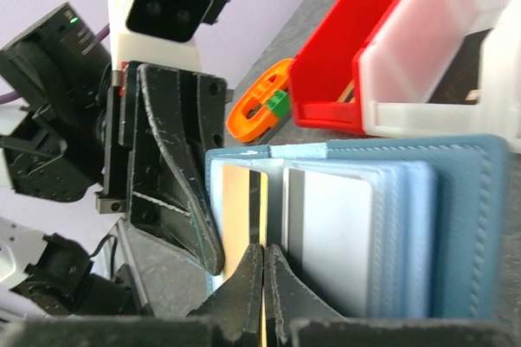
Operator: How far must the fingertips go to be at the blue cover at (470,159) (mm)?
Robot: About 86 millimetres.
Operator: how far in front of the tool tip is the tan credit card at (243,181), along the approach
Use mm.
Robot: About 29 millimetres.
